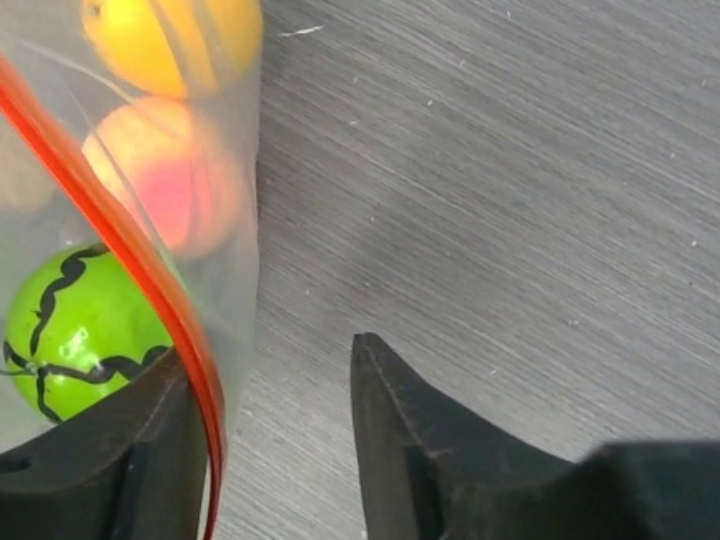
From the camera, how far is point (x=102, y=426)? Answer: 8.7 centimetres
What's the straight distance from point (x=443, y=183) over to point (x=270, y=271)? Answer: 10.5 centimetres
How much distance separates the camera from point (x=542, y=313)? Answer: 35.0 centimetres
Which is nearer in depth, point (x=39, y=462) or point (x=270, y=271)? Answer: point (x=39, y=462)
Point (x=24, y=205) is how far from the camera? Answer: 35.8 centimetres
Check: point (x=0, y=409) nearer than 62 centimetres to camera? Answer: yes
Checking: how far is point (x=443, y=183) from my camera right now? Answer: 35.6 centimetres
